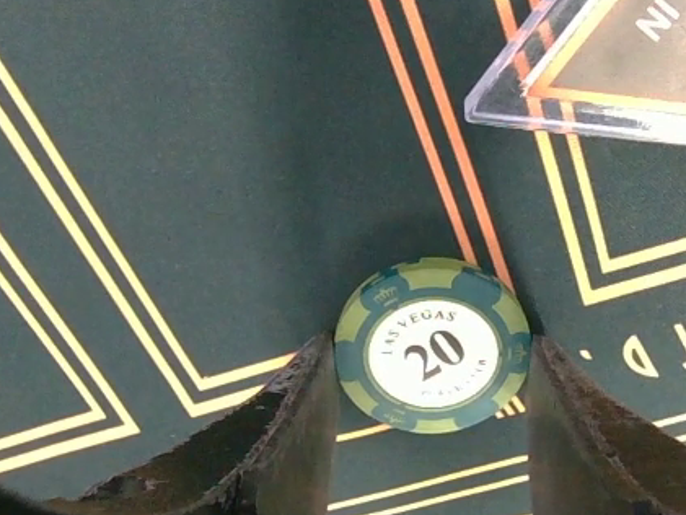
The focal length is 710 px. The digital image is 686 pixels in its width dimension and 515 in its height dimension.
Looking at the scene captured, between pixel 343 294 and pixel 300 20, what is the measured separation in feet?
0.17

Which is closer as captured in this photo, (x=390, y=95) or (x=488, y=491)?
(x=390, y=95)

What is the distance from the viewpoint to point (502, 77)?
11.1 cm

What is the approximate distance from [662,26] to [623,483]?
0.232ft

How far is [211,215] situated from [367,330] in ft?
0.12

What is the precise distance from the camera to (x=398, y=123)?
4.98 inches

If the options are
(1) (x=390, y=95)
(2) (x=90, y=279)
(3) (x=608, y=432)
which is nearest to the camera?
(3) (x=608, y=432)

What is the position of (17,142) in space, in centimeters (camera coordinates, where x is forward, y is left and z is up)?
(13.8, 5.9, 2.1)

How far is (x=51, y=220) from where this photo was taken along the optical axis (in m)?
0.14

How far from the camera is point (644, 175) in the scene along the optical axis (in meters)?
0.12

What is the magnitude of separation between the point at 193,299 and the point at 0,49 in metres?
0.06

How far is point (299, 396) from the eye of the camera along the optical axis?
0.11 metres

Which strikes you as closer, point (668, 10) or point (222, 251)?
point (668, 10)

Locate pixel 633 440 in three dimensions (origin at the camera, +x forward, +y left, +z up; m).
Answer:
(0.088, -0.038, -0.024)

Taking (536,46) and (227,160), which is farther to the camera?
(227,160)

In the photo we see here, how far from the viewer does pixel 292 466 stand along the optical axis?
0.270 feet

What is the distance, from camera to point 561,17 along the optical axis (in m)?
0.10

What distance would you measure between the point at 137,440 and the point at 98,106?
0.08 meters

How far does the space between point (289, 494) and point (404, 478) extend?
96 millimetres

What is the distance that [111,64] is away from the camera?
0.421 feet

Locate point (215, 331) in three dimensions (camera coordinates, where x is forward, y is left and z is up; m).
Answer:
(0.153, 0.026, -0.016)

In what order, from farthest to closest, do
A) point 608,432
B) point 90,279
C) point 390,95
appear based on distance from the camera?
point 90,279
point 390,95
point 608,432

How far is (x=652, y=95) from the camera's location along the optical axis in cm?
10.9
